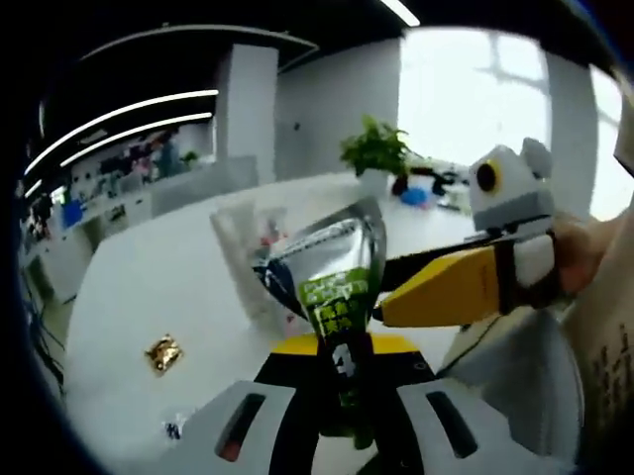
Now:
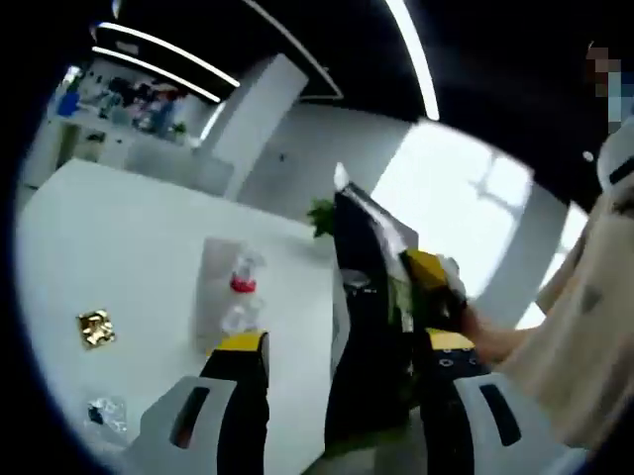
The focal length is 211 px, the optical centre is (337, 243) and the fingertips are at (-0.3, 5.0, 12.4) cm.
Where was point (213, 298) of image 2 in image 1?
[248, 270]
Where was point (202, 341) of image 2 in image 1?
[262, 319]
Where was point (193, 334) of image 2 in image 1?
[251, 317]
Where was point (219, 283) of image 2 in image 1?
[245, 253]
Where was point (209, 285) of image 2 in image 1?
[237, 260]
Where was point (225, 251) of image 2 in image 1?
[235, 217]
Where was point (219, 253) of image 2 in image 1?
[231, 225]
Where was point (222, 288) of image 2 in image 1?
[253, 256]
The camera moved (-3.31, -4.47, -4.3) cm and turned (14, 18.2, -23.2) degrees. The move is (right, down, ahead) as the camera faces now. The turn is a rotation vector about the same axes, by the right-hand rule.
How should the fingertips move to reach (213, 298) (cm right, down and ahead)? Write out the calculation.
Same point in image 1: (248, 270)
Lens distortion: too large to triangulate
Depth ≈ 22.8 cm
Right of the camera ≈ -15.8 cm
Down from the camera ≈ 7.0 cm
From the fingertips = (right, down, depth) - fingertips = (-15.8, 7.0, 22.8) - (-0.3, 5.0, 12.4) = (-15.5, 2.0, 10.4) cm
Is that point where the fingertips would close? no
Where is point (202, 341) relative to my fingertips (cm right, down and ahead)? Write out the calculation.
Same point in image 1: (262, 319)
Lens distortion: too large to triangulate
Depth ≈ 23.6 cm
Right of the camera ≈ -19.7 cm
Down from the camera ≈ 14.3 cm
From the fingertips = (right, down, depth) - fingertips = (-19.7, 14.3, 23.6) - (-0.3, 5.0, 12.4) = (-19.4, 9.3, 11.2) cm
Is that point where the fingertips would close? no
